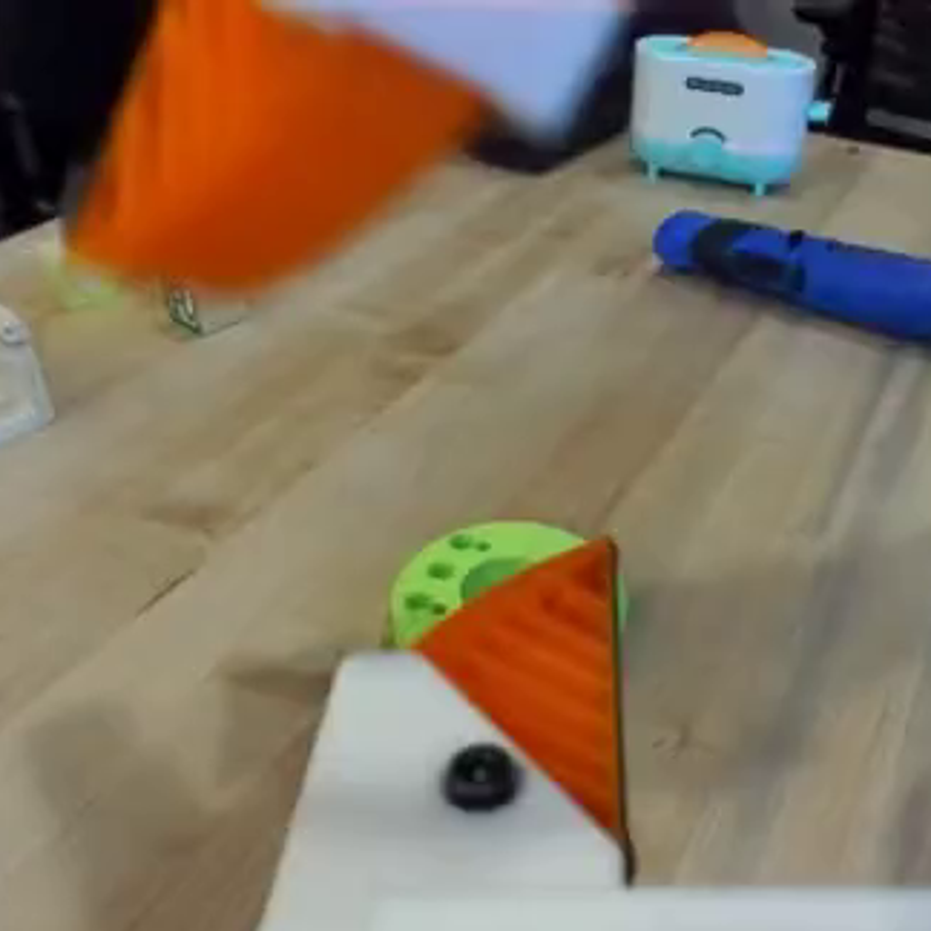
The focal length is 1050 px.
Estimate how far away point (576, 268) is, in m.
0.675
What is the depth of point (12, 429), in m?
0.482
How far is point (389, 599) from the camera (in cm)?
41.5
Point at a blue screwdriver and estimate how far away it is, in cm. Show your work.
Pixel: (889, 291)
Endpoints: (824, 315), (840, 242)
Size in the image = √((840 - 824)² + (315 - 242)²) = 75 px
Actual size ≈ 4.3 cm
Depth = focal length × actual size / size in the image = 1050 × 4.3 / 75 = 60.2 cm
